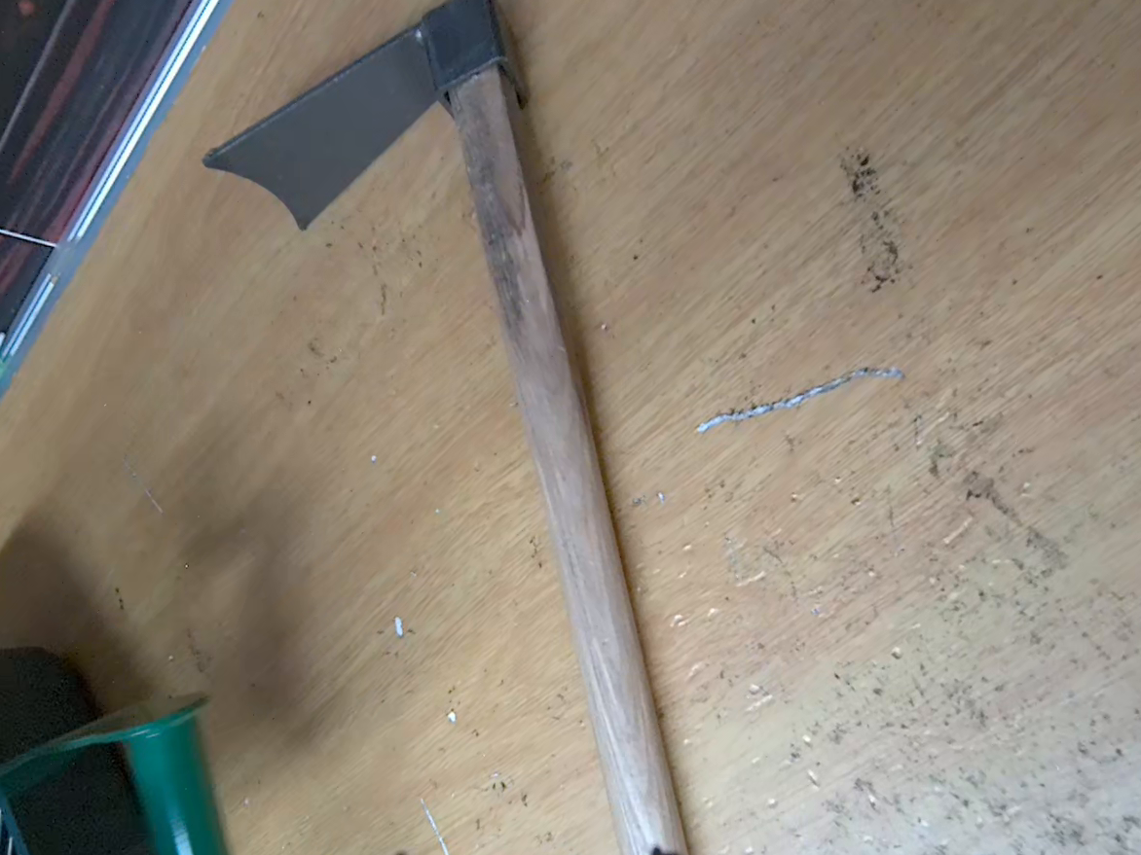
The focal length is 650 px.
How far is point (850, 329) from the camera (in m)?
0.21
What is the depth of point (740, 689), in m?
0.23
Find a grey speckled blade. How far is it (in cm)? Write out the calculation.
Pixel: (305, 152)
Edges: (308, 90), (360, 173)
Size in pixels = √((360 - 308)² + (173 - 90)²) = 98 px
Physical size ≈ 4.1 cm
Distance = focal length × physical size / size in pixels = 650 × 4.1 / 98 = 27.2 cm
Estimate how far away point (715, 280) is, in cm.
23.3
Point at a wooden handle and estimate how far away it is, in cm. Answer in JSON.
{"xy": [636, 767], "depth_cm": 23.0}
